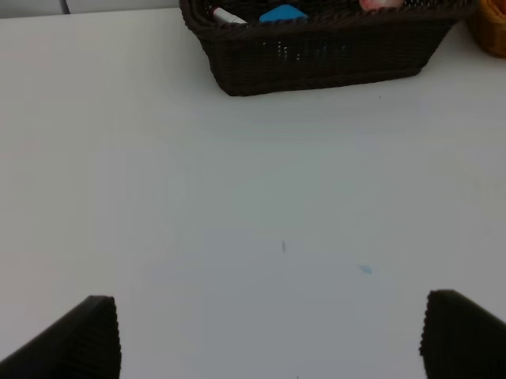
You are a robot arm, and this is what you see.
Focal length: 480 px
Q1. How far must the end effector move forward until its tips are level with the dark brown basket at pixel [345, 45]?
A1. I'd say 38.4 cm.

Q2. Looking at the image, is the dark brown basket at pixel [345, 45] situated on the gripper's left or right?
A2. Confirmed: right.

